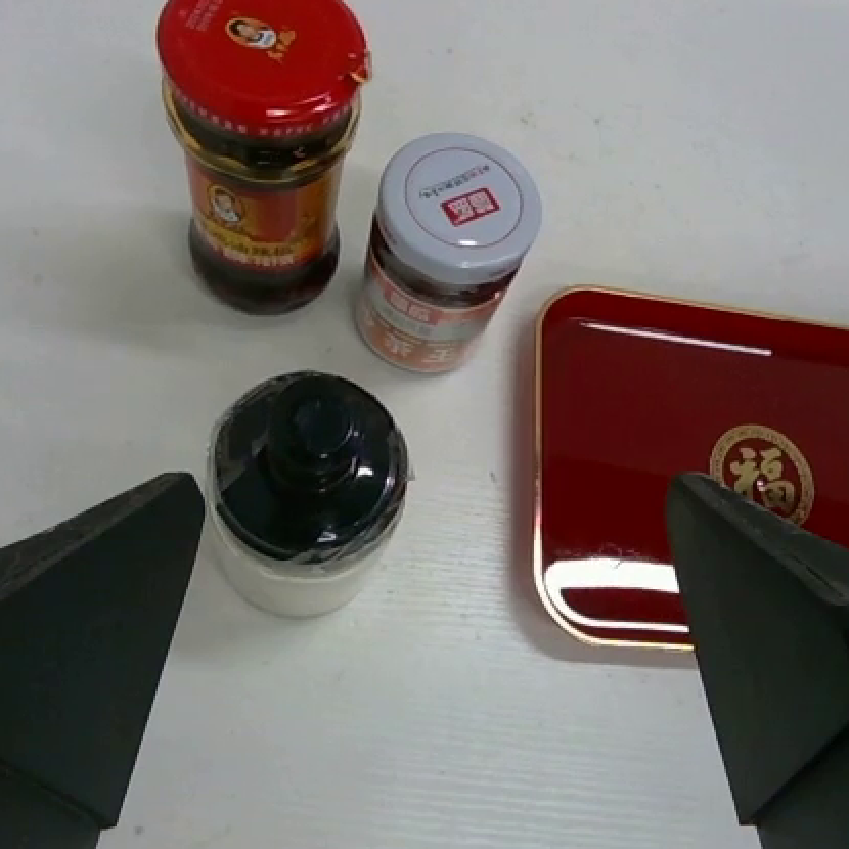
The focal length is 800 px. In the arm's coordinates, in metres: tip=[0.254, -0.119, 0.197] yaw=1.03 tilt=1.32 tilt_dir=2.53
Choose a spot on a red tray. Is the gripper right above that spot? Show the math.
Red tray: pixel (845, 428)
Where the gripper would land: (328, 639)
Error right in the image ≈ 0.253 m
Error up in the image ≈ 0.110 m
Image right, in the arm's axes = (cos(yaw), sin(yaw)) = (cos(1.03), sin(1.03)) = (0.515, 0.857)
Image up, in the arm's axes = (-sin(yaw), cos(yaw)) = (-0.857, 0.515)
Move = error right × image right + error up × image up = 0.253 × (0.515, 0.857) + 0.110 × (-0.857, 0.515) = (0.036, 0.273) m
New position = tip + move = (0.254, -0.119) + (0.036, 0.273) = (0.290, 0.154) m
Distance to move = √(0.036² + 0.273²) = 0.275 m
Lined up (within 0.02 m)? 0.275 ≥ 0.02, so no
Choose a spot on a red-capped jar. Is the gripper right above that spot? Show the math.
Red-capped jar: pixel (262, 54)
Where the gripper would land: (328, 639)
Error right in the image ≈ -0.044 m
Error up in the image ≈ 0.155 m
Image right, in the arm's axes = (cos(yaw), sin(yaw)) = (cos(1.03), sin(1.03)) = (0.515, 0.857)
Image up, in the arm's axes = (-sin(yaw), cos(yaw)) = (-0.857, 0.515)
Move = error right × image right + error up × image up = -0.044 × (0.515, 0.857) + 0.155 × (-0.857, 0.515) = (-0.155, 0.042) m
New position = tip + move = (0.254, -0.119) + (-0.155, 0.042) = (0.099, -0.077) m
Distance to move = √((-0.155)² + 0.042²) = 0.161 m
Lined up (within 0.02 m)? 0.161 ≥ 0.02, so no
